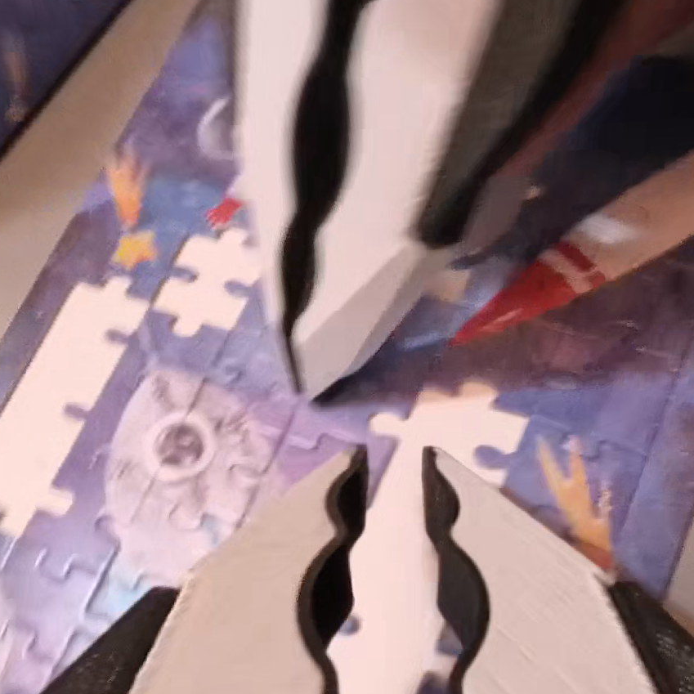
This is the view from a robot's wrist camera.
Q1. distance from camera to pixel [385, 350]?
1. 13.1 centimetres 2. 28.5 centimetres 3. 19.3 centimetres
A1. 3.

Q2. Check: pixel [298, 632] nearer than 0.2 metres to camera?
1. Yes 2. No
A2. 1.

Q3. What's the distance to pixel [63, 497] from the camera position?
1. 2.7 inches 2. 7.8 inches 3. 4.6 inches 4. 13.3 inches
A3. 2.

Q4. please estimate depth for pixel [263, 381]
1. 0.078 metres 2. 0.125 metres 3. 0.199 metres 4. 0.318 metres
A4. 3.

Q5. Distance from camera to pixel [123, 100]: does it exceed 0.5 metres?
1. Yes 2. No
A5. 2.

